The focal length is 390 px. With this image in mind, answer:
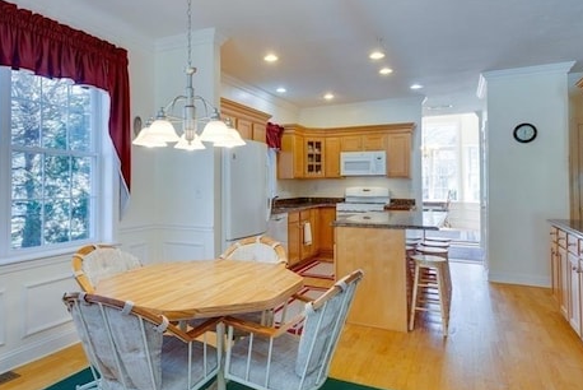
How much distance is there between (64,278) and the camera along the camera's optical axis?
301 centimetres

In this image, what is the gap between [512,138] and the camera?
5.23 meters

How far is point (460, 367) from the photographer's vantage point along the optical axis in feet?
9.77

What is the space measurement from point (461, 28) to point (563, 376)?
2.92 m

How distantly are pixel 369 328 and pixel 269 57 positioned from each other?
2995 millimetres

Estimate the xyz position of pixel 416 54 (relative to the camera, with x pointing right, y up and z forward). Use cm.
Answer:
(141, 161, 448)

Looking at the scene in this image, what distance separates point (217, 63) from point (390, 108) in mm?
4239

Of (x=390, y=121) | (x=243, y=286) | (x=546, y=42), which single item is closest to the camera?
(x=243, y=286)

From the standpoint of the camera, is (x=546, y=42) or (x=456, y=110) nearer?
(x=546, y=42)

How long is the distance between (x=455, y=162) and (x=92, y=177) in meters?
9.19

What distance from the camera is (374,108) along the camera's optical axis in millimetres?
7186

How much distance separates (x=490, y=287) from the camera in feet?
16.8

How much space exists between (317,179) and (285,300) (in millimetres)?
5553

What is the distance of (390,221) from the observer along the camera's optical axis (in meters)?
3.96

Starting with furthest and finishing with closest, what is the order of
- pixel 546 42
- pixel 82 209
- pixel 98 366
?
1. pixel 546 42
2. pixel 82 209
3. pixel 98 366

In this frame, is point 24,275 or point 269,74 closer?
point 24,275

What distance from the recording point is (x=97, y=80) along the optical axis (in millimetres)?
3077

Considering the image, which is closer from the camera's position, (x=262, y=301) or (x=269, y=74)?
(x=262, y=301)

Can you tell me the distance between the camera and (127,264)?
8.58 feet

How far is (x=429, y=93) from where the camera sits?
662 centimetres

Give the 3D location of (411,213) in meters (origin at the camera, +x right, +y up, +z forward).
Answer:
(1.45, -0.21, 4.96)

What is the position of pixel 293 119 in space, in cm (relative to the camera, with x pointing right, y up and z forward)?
(2, 145, 742)

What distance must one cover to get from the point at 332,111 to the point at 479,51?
10.9 ft
